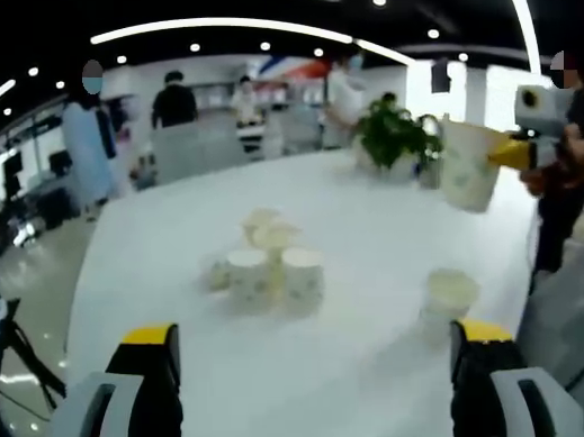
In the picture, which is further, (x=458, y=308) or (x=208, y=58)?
(x=208, y=58)

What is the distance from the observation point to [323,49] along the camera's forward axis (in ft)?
16.41

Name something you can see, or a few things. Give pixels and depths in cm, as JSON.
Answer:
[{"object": "tabletop", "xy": [375, 251], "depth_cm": 44.1}]

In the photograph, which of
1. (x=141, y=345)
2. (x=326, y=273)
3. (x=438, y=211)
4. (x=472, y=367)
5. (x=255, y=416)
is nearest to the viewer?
(x=472, y=367)

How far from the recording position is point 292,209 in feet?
2.09

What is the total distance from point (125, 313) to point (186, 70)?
16.801 ft

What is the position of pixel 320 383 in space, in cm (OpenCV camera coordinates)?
(2.8, 18.1, 21.6)

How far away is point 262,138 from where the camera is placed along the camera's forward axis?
2.55 metres

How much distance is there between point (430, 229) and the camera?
0.50 meters

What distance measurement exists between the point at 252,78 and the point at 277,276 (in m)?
5.47

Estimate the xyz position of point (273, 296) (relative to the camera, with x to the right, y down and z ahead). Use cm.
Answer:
(-2.6, 11.1, 33.0)

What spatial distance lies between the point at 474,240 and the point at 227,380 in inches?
21.99

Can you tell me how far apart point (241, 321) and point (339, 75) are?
64.08 inches

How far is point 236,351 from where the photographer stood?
26.1 centimetres

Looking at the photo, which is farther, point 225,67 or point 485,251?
point 225,67

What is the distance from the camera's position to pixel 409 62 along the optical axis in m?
4.47

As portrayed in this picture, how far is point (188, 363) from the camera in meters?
0.24

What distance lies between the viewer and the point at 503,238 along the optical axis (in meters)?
0.43
